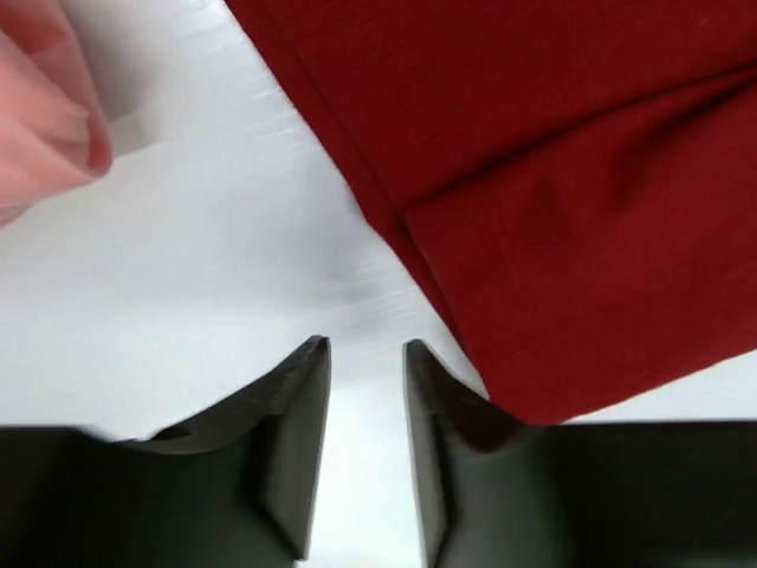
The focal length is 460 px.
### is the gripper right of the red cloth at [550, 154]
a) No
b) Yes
a) No

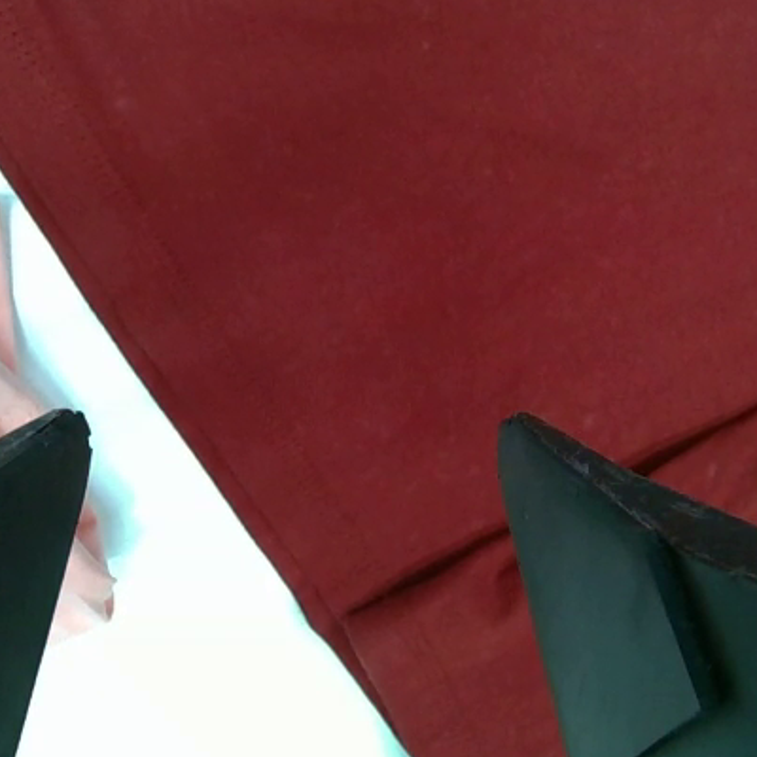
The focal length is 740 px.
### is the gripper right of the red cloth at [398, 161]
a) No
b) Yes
a) No

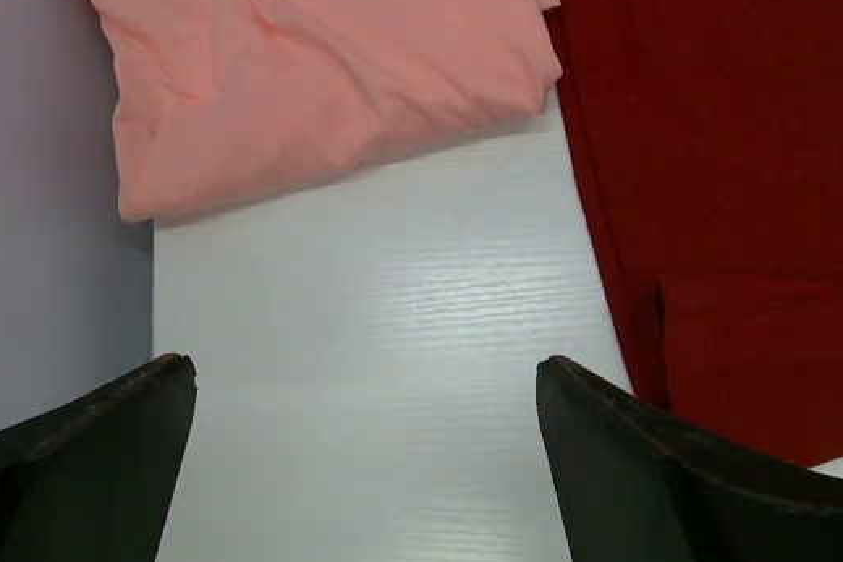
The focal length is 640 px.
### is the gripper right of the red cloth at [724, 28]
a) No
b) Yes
a) No

